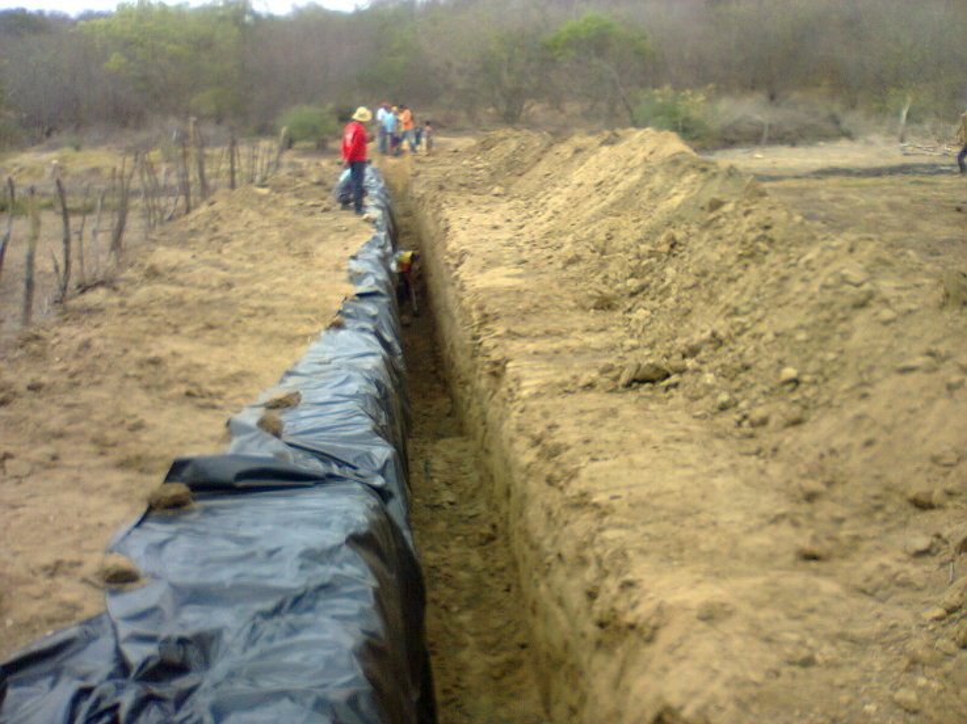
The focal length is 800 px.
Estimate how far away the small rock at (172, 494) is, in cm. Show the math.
Endpoints: (147, 499), (192, 496)
Physical size: about 16.9 cm
Apparent size = sqrt((192 - 147)^2 + (499 - 496)^2) = 45 px
Distance = focal length * physical size / apparent size = 800 * 16.9 / 45 = 300.4 cm
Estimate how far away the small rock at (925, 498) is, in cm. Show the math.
Endpoints: (906, 499), (944, 496)
Physical size: about 13.7 cm
Apparent size = sqrt((944 - 906)^2 + (499 - 496)^2) = 38 px
Distance = focal length * physical size / apparent size = 800 * 13.7 / 38 = 288.4 cm
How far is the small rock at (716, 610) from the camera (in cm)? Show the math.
Endpoints: (697, 611), (732, 611)
Physical size: about 11.3 cm
Apparent size = 732 - 697 = 35 px
Distance = focal length * physical size / apparent size = 800 * 11.3 / 35 = 258.3 cm
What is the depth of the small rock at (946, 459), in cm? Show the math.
Endpoints: (930, 456), (962, 456)
Physical size: about 11.6 cm
Apparent size = 962 - 930 = 32 px
Distance = focal length * physical size / apparent size = 800 * 11.6 / 32 = 290.0 cm
